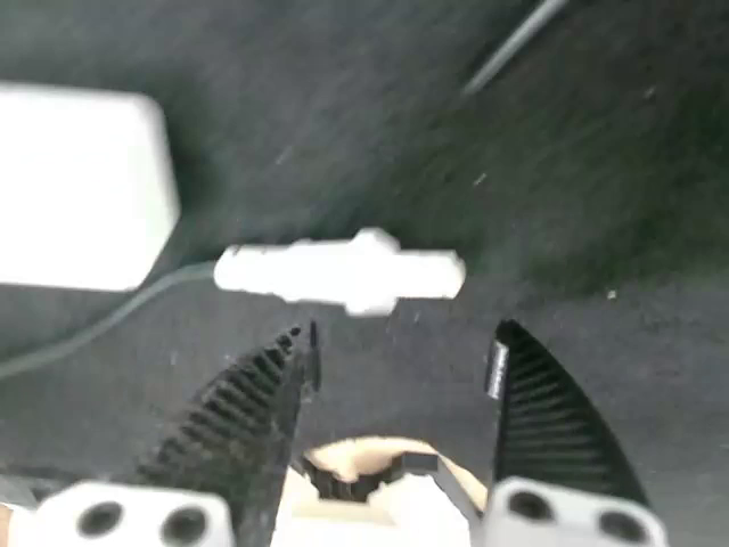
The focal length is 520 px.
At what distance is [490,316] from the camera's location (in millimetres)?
132

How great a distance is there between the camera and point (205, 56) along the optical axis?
9.2 cm

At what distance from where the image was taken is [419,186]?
0.351 feet

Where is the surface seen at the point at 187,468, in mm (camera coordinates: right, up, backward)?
(-28, -33, -85)

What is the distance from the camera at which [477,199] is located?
0.108 meters

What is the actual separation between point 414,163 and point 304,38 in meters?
0.031

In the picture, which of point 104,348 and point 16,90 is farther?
point 104,348

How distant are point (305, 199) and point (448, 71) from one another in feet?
0.130

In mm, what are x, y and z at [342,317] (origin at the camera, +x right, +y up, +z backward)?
(-4, -13, -137)

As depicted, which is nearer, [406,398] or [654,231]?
[654,231]

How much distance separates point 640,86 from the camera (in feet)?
0.292

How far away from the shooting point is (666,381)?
0.144 meters

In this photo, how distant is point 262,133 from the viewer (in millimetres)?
101

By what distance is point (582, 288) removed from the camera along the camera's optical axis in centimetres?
12.2

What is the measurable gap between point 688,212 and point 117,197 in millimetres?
116

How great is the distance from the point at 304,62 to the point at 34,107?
2.07 inches

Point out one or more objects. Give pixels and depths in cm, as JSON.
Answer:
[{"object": "socket block", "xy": [80, 188], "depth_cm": 10.5}]
